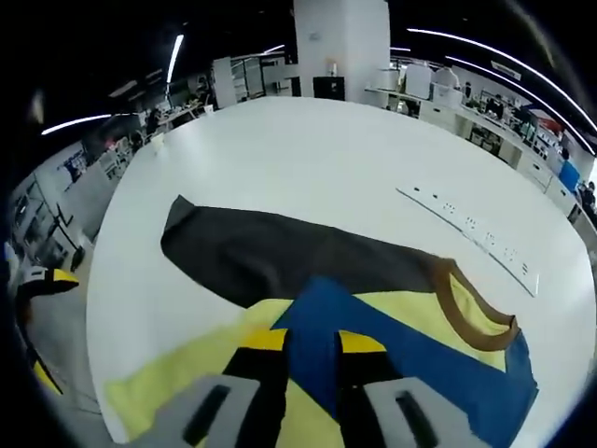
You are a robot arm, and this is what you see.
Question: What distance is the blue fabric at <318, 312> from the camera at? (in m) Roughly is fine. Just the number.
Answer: 0.15

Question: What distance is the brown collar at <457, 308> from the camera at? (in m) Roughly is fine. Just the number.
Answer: 0.14

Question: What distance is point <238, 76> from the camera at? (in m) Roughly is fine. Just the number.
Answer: 4.07

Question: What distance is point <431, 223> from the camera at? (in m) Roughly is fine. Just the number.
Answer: 0.23

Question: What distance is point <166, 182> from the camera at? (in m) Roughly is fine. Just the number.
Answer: 0.39

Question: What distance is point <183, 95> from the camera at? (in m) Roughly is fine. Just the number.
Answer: 3.64

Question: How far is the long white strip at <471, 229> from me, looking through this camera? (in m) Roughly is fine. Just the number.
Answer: 0.21

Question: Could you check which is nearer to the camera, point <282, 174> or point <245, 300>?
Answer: point <245, 300>

